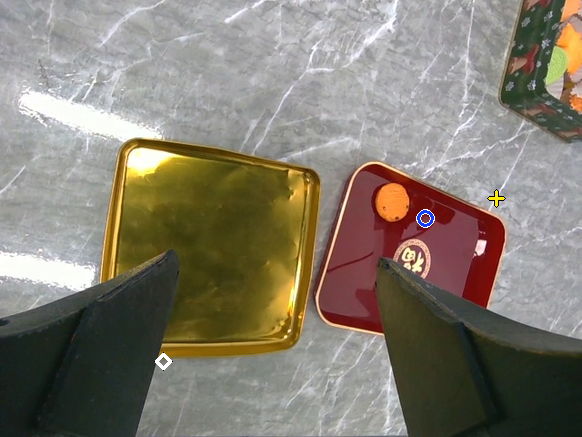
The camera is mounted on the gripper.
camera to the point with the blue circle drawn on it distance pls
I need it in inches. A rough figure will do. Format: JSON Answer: {"result_in": 16}
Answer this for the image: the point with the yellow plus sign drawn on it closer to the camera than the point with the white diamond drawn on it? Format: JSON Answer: {"result": false}
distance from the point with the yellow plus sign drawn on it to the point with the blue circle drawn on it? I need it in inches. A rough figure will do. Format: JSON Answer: {"result_in": 5}
